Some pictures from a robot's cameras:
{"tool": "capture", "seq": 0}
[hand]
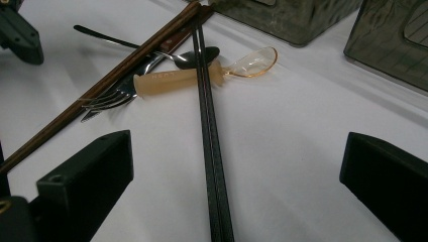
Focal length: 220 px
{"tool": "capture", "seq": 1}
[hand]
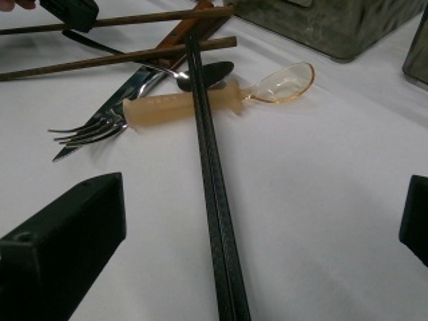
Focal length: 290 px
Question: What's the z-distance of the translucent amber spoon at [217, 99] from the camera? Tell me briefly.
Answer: Around 7.7 inches.

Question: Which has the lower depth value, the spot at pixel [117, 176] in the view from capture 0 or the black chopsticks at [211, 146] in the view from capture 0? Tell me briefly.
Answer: The nearer one is the spot at pixel [117, 176] in the view from capture 0.

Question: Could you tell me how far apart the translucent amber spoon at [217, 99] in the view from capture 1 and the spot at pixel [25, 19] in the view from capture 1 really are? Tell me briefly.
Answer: Just about 12.5 inches.

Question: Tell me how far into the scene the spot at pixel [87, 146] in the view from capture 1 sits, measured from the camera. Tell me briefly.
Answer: That's 8.0 inches.

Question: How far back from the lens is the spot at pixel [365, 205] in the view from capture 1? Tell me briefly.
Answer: Roughly 5.5 inches from the viewpoint.

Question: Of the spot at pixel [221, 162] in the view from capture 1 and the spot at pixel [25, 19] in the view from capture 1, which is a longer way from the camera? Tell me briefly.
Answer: The spot at pixel [25, 19] in the view from capture 1 is further away.

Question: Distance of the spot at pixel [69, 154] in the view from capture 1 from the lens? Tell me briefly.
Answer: Close to 7.9 inches.

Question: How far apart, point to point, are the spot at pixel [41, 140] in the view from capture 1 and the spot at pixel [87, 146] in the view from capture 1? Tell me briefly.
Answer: ~1.6 inches

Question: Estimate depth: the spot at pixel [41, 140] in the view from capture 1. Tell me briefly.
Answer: The depth is 8.6 inches.

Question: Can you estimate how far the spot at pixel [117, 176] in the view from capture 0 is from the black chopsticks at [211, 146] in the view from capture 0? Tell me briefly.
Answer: Straight line: 3.4 inches.

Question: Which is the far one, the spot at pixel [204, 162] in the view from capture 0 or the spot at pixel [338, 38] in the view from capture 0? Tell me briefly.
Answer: The spot at pixel [338, 38] in the view from capture 0 lies farther out.

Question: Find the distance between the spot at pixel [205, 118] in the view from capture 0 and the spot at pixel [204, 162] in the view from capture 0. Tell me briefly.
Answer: They're about 1.4 inches apart.

